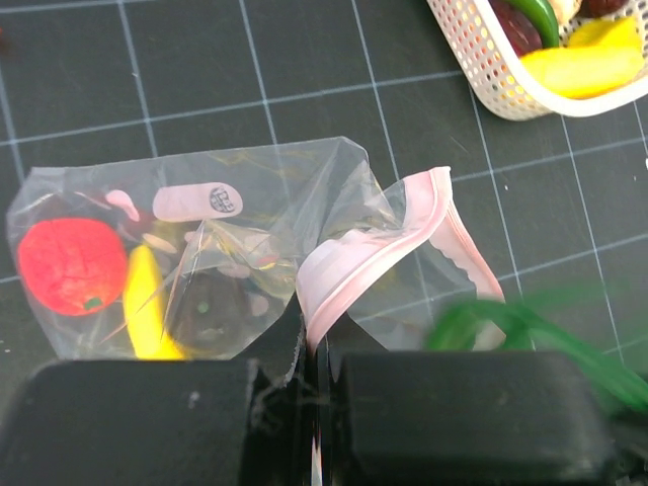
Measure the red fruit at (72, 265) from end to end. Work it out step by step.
Actual size ≈ 8.0 cm
Edge pixels: (72, 218), (72, 315)
Apparent size = 315 − 218 = 97 px
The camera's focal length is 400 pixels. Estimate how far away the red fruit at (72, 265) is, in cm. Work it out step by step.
Distance = focal length × actual size ÷ apparent size = 400 × 8.0 ÷ 97 = 33.0 cm
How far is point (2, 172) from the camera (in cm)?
31.2
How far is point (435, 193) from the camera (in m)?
0.126
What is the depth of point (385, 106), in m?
0.387
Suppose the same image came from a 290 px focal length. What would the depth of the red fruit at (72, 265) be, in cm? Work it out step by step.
Distance = focal length × actual size ÷ apparent size = 290 × 8.0 ÷ 97 = 23.9 cm
